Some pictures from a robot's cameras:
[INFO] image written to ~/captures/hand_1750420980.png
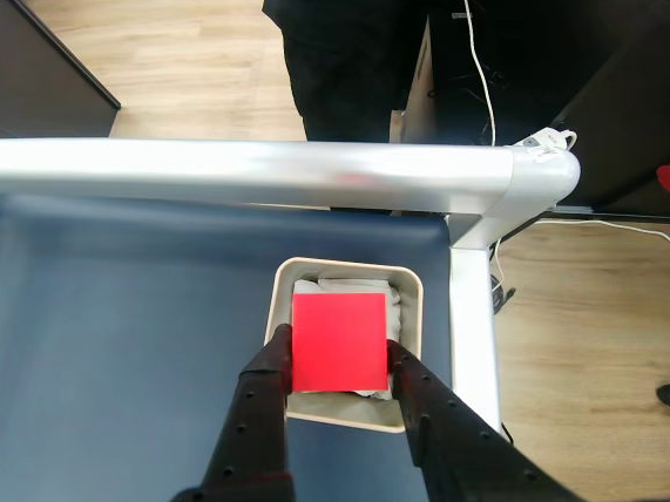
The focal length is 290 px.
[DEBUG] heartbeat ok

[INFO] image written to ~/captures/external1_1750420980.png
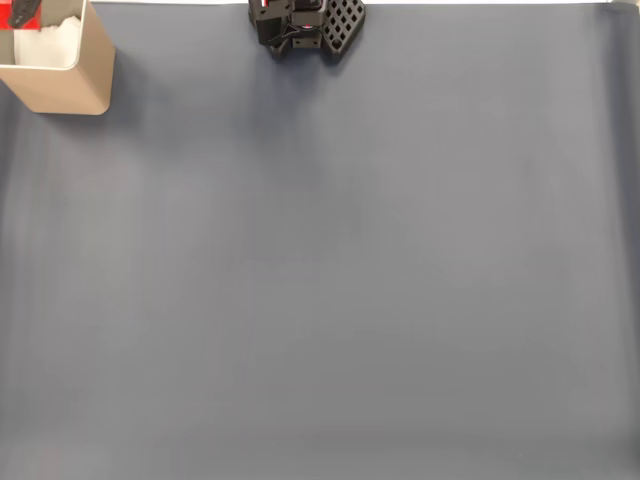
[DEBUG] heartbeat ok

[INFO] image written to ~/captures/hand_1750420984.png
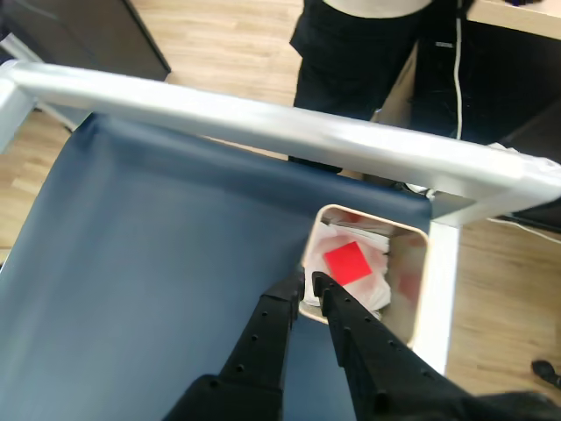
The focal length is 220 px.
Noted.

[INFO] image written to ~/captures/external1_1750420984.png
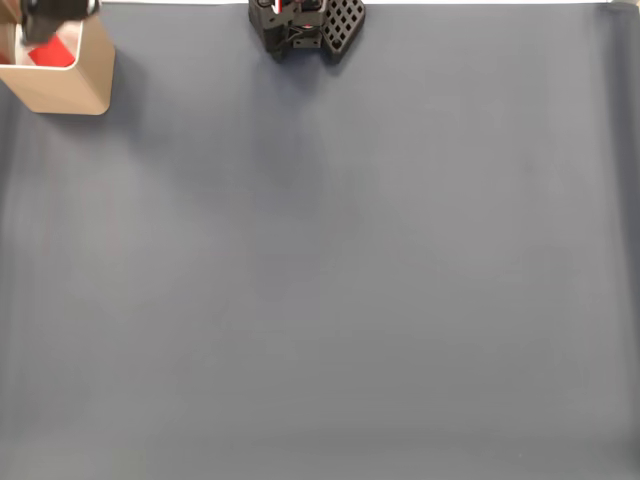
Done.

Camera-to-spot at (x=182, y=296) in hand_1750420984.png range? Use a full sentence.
The z-distance from the camera to the spot at (x=182, y=296) in hand_1750420984.png is 8.7 inches.

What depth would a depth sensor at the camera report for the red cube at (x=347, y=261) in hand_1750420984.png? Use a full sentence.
From the lens, the red cube at (x=347, y=261) in hand_1750420984.png is about 7.4 inches away.

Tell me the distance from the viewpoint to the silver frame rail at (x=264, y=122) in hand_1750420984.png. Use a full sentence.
In camera coordinates, the silver frame rail at (x=264, y=122) in hand_1750420984.png has a depth of 6.3 inches.

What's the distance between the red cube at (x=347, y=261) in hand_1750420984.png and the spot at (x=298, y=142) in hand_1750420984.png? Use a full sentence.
The red cube at (x=347, y=261) in hand_1750420984.png and the spot at (x=298, y=142) in hand_1750420984.png sit about 4.3 inches from each other.

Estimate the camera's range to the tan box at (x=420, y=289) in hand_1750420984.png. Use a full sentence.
In camera coordinates, the tan box at (x=420, y=289) in hand_1750420984.png has a depth of 5.3 inches.

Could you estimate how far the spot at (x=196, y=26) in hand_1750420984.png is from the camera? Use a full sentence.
The scene depth at the spot at (x=196, y=26) in hand_1750420984.png is 57.7 inches.

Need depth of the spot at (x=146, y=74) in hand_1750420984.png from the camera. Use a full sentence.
Measured from the camera, the spot at (x=146, y=74) in hand_1750420984.png is 48.0 inches away.

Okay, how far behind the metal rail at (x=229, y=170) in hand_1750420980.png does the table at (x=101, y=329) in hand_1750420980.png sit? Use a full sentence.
The depth offset of the table at (x=101, y=329) in hand_1750420980.png relative to the metal rail at (x=229, y=170) in hand_1750420980.png is 2.8 inches.

